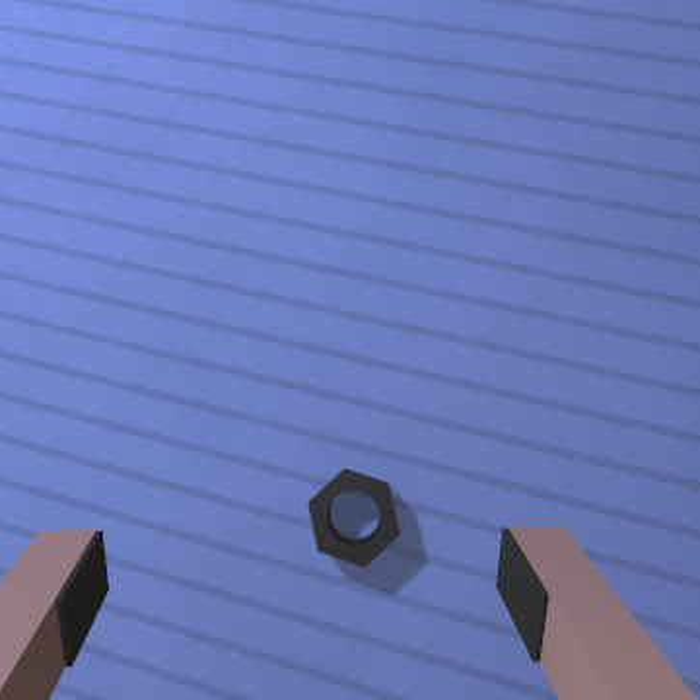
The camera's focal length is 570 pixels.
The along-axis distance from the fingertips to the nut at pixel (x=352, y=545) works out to 0.062m.
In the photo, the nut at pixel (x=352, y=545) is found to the right of the gripper.
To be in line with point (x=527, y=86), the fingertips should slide 0.082m right.
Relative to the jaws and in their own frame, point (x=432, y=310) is 0.045m right, 0.024m up and 0.104m forward.
